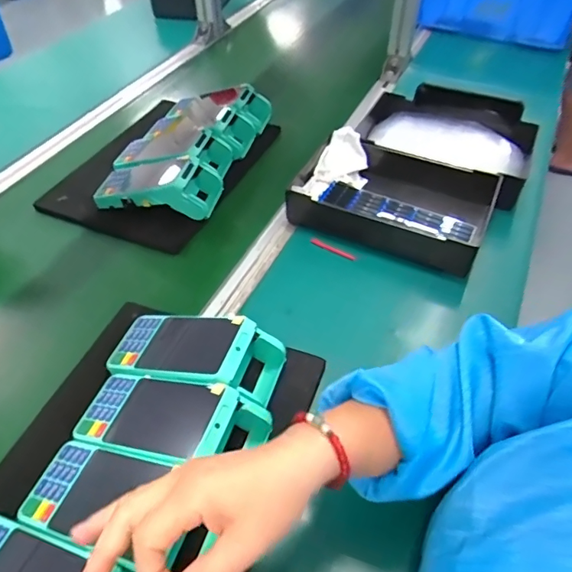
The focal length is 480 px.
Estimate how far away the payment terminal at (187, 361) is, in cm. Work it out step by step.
Edges: (125, 333), (282, 368)
True size ≈ 16.2 cm
Size in pixels = √((282 - 125)² + (368 - 333)²) = 161 px
Depth = focal length · true size / size in pixels = 480 · 16.2 / 161 = 48.3 cm
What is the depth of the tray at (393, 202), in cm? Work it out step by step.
Edges: (300, 170), (487, 228)
True size ≈ 27.0 cm
Size in pixels = √((487 - 300)² + (228 - 170)²) = 196 px
Depth = focal length · true size / size in pixels = 480 · 27.0 / 196 = 66.1 cm
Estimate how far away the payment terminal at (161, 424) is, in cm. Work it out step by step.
Edges: (84, 413), (271, 431)
True size ≈ 17.0 cm
Size in pixels = √((271 - 84)² + (431 - 413)²) = 188 px
Depth = focal length · true size / size in pixels = 480 · 17.0 / 188 = 43.4 cm
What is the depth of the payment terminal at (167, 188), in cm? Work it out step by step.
Edges: (105, 179), (222, 193)
True size ≈ 16.8 cm
Size in pixels = √((222 - 105)² + (193 - 179)²) = 118 px
Depth = focal length · true size / size in pixels = 480 · 16.8 / 118 = 68.3 cm
